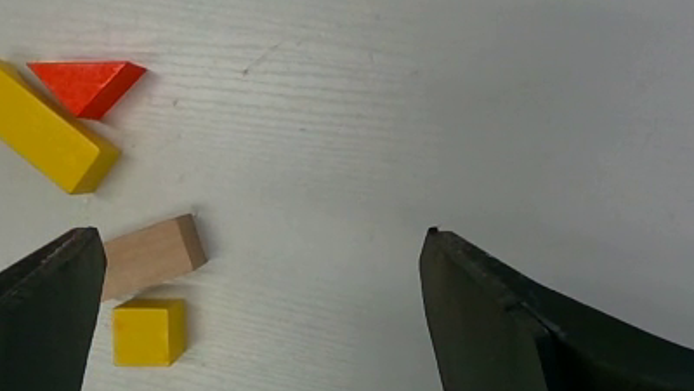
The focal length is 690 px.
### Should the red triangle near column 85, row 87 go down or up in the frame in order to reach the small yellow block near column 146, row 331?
Down.

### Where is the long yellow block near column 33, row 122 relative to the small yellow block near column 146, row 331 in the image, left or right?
Left.

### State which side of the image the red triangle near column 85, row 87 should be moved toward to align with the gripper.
Right.

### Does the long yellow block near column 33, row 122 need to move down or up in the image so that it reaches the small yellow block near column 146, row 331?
Down.

